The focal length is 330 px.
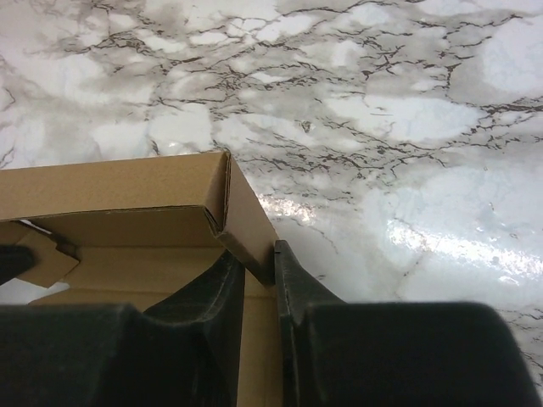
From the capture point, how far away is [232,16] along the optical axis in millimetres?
203

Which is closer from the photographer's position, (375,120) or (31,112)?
(375,120)

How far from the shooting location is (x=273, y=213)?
0.18m

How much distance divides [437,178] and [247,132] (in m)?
0.10

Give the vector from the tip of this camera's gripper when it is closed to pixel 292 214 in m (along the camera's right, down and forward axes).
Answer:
(0.016, -0.015, 0.027)

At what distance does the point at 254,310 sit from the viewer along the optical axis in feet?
0.55

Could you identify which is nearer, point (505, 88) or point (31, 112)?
point (505, 88)

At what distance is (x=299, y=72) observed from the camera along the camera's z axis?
0.19 metres

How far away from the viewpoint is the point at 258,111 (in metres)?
0.19

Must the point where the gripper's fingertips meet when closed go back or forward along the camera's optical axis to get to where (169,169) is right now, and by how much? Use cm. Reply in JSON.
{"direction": "back", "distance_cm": 4.4}

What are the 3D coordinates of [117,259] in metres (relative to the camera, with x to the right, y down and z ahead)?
(-0.088, 0.030, 0.186)

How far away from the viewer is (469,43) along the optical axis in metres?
0.17

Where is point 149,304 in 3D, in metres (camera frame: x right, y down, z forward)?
(-0.066, 0.053, 0.175)

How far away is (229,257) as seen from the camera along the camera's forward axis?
0.400ft

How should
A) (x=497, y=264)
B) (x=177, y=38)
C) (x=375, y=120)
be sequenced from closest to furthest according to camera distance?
(x=497, y=264) < (x=375, y=120) < (x=177, y=38)

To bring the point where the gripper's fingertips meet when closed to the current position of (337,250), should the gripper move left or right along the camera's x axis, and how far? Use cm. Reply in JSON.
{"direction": "right", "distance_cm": 3.8}

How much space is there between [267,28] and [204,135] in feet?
0.24

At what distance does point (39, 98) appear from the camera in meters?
0.23

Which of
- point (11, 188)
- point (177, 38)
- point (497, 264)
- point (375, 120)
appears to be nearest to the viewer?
point (11, 188)

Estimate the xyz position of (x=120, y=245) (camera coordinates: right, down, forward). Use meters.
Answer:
(-0.085, 0.022, 0.185)

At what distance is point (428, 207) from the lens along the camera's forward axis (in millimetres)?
161

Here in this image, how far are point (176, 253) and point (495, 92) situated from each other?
7.14 inches

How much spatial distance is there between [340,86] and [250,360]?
149mm

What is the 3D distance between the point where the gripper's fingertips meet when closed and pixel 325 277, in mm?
40

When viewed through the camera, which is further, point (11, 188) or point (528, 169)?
point (528, 169)

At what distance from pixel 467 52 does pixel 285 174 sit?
0.11 m

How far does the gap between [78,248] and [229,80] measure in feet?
0.44
